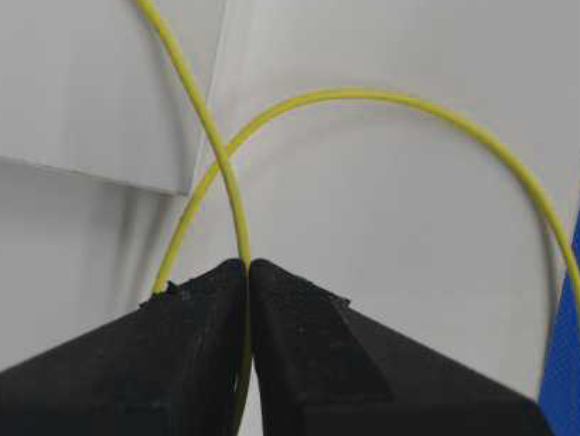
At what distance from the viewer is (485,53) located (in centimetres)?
21.0

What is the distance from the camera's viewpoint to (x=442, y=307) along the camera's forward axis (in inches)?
8.29

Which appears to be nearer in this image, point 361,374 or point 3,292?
point 361,374

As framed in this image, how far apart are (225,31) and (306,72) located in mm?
21

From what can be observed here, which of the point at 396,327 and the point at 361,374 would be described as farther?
the point at 396,327

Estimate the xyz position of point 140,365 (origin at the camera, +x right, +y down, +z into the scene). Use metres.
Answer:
(-0.015, 0.015, 0.089)

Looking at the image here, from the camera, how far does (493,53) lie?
0.689 ft

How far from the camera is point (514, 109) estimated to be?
0.693 ft

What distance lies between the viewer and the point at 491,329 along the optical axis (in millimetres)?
213

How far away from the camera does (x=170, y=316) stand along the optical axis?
11.4 cm

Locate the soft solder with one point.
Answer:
(210, 129)

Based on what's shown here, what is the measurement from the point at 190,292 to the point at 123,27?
7.1cm

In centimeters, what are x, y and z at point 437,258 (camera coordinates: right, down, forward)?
(3.4, 0.9, 21.0)

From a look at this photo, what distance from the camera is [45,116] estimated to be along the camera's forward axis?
17.8cm

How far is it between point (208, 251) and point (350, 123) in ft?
0.142

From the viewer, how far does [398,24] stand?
20.7 centimetres

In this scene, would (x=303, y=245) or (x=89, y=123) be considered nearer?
(x=89, y=123)
